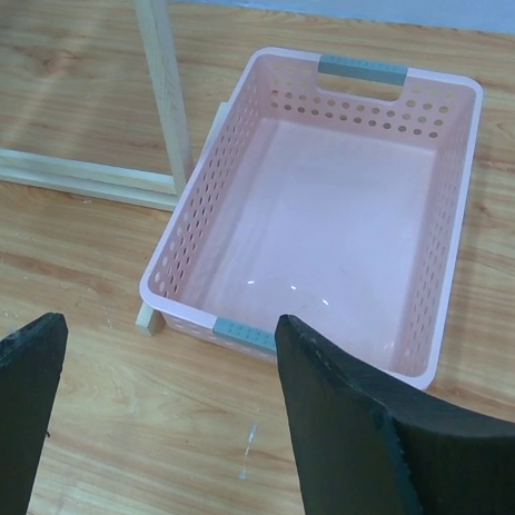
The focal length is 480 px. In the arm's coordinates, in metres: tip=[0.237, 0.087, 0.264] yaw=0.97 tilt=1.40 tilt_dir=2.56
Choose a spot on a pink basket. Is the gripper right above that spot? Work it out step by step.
Pink basket: at (313, 231)
Going straight down, the gripper lands at: (222, 454)
Gap right in the picture ≈ 0.093 m
Gap up in the picture ≈ 0.197 m
Picture right, in the arm's axes = (cos(yaw), sin(yaw)) = (cos(0.97), sin(0.97)) = (0.565, 0.825)
Picture up, in the arm's axes = (-sin(yaw), cos(yaw)) = (-0.825, 0.565)
Move = gap right × picture right + gap up × picture up = 0.093 × (0.565, 0.825) + 0.197 × (-0.825, 0.565) = (-0.110, 0.188) m
Goal = tip + move = (0.237, 0.087) + (-0.110, 0.188) = (0.127, 0.275) m
Length of the move = √((-0.110)² + 0.188²) = 0.218 m
Lined up (within 0.02 m)? 0.218 ≥ 0.02, so no
